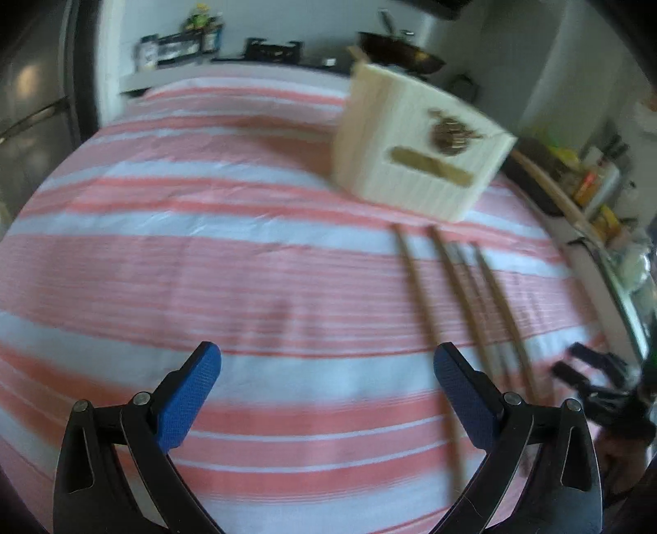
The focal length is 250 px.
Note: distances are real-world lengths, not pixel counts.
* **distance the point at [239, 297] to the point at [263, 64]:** 62 centimeters
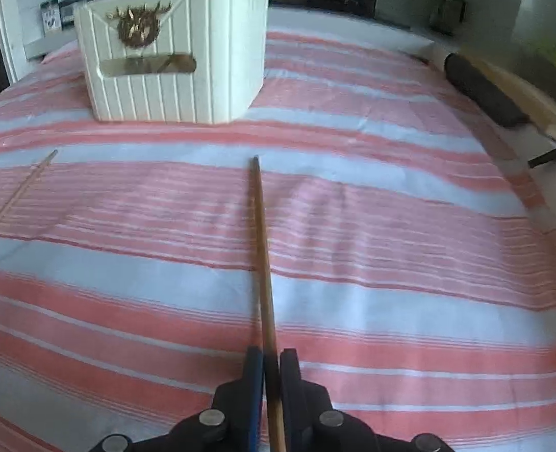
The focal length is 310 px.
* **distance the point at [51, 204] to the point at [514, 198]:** 37 centimeters
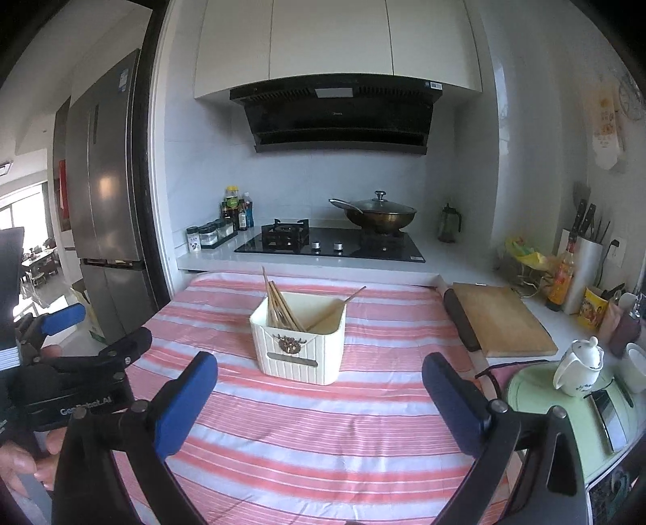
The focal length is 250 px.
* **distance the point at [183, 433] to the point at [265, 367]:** 40 centimeters
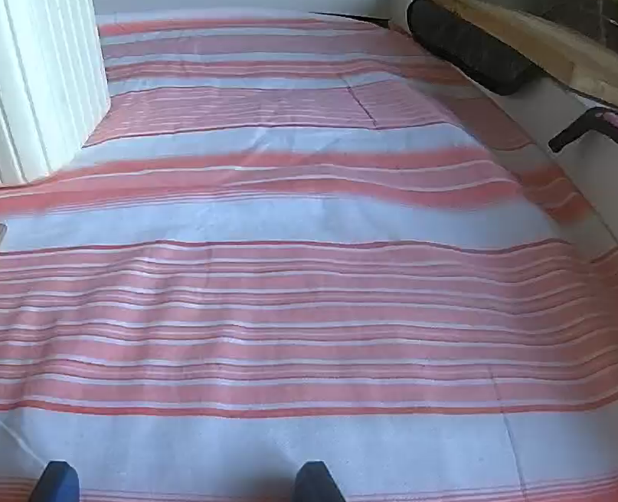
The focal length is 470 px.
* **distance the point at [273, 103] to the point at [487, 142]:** 14 centimeters
